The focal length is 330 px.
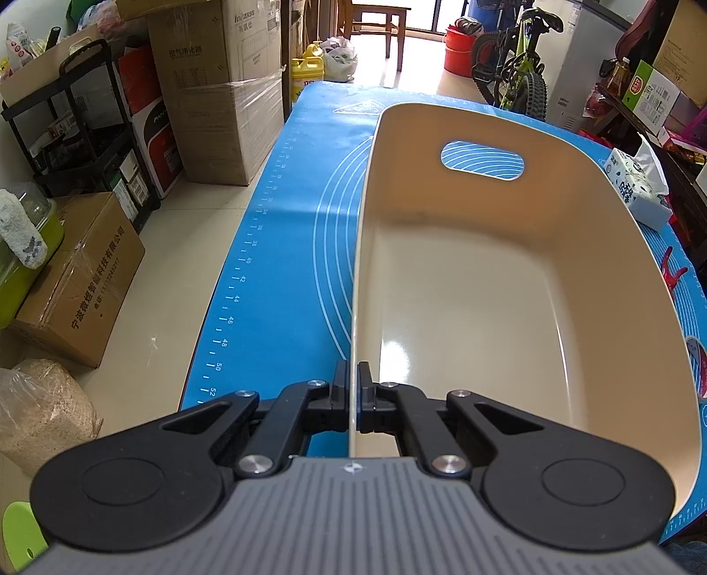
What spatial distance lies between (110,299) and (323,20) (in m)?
1.863

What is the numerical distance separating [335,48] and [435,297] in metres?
1.698

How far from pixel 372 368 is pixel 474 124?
0.215 m

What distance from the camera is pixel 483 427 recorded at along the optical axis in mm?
73

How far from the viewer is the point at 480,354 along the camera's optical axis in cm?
24.3

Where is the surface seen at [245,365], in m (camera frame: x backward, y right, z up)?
(-0.223, -0.078, -0.053)

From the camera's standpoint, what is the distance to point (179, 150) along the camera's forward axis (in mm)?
899

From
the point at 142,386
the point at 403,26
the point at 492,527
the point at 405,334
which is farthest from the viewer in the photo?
the point at 403,26

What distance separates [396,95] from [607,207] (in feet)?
1.329

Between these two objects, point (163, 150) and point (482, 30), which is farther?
point (482, 30)

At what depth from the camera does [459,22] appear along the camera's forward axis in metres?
1.505

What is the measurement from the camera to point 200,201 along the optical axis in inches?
37.84

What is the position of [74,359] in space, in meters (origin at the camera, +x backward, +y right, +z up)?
(-0.580, -0.688, -0.169)

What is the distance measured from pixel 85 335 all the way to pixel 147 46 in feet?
2.578

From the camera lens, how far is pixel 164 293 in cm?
76.1

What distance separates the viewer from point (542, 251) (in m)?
0.298

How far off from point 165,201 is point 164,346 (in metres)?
0.546

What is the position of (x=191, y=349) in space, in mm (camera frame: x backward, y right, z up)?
(-685, -374, -136)

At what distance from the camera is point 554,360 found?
0.239m

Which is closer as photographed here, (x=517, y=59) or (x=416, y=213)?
(x=416, y=213)

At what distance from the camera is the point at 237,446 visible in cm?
7.1

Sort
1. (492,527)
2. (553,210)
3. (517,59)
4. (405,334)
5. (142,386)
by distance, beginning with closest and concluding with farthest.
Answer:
1. (492,527)
2. (405,334)
3. (553,210)
4. (142,386)
5. (517,59)

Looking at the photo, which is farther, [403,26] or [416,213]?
[403,26]
